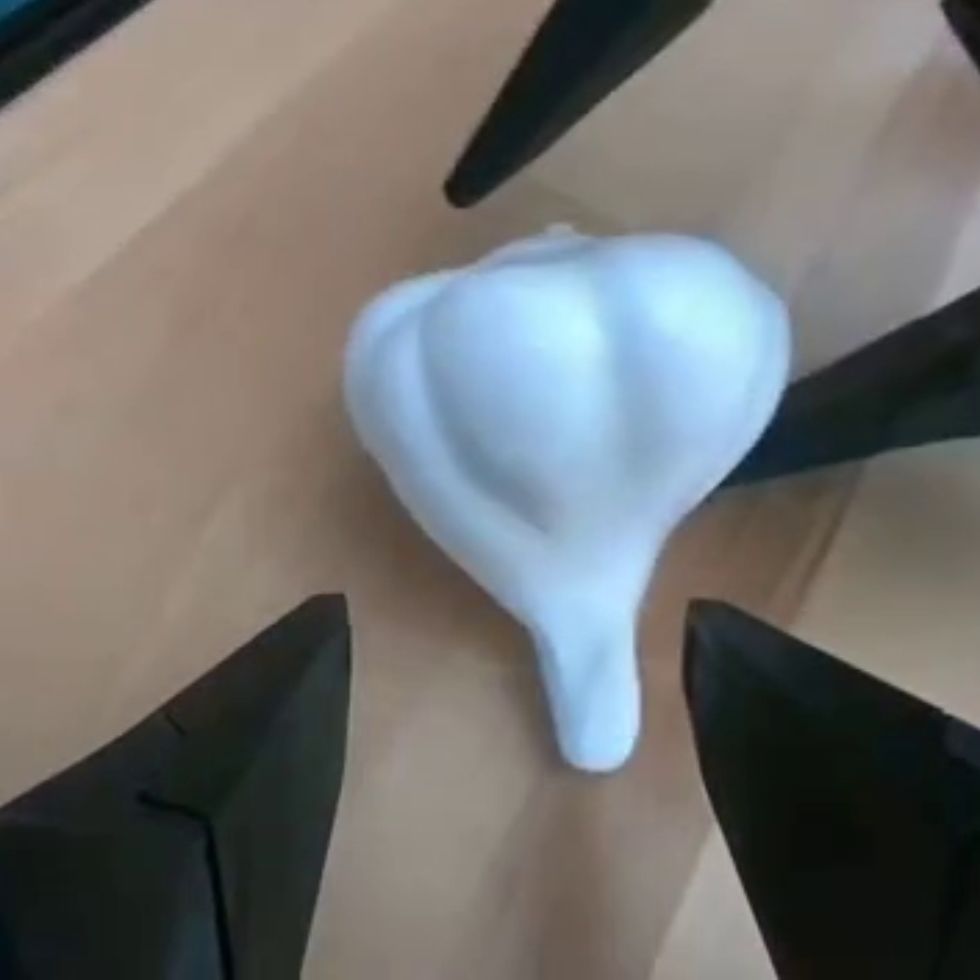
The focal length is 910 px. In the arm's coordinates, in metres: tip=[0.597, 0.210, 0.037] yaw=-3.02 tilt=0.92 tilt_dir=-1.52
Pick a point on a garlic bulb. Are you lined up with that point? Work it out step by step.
Garlic bulb: pixel (564, 370)
Spot straight below the gripper: (486, 719)
Gap right in the picture ≈ 0.002 m
Gap up in the picture ≈ 0.024 m
Picture right, in the arm's axes = (cos(yaw), sin(yaw)) = (cos(-3.02), sin(-3.02)) = (-0.993, -0.121)
Picture up, in the arm's axes = (-sin(yaw), cos(yaw)) = (0.121, -0.993)
Move = gap right × picture right + gap up × picture up = 0.002 × (-0.993, -0.121) + 0.024 × (0.121, -0.993) = (0.001, -0.024) m
New position = tip + move = (0.597, 0.210) + (0.001, -0.024) = (0.598, 0.186) m
Length of the move = √(0.001² + (-0.024)²) = 0.024 m
Lined up (within 0.02 m)? 0.024 ≥ 0.02, so no
